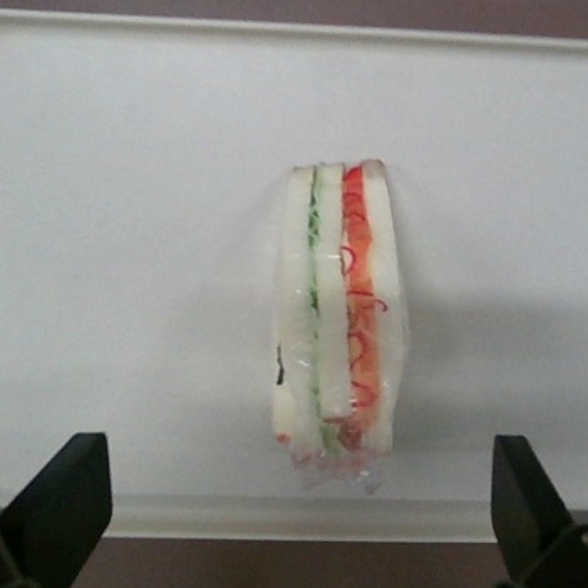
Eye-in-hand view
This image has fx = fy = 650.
- The tray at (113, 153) — how far ahead of the fingertips along the approach axis?
- About 0.171 m.
- left or right of the jaws: the tray
- Left.
- Say whether I should move up or down, in my camera's view, to point at the tray.
- Up.
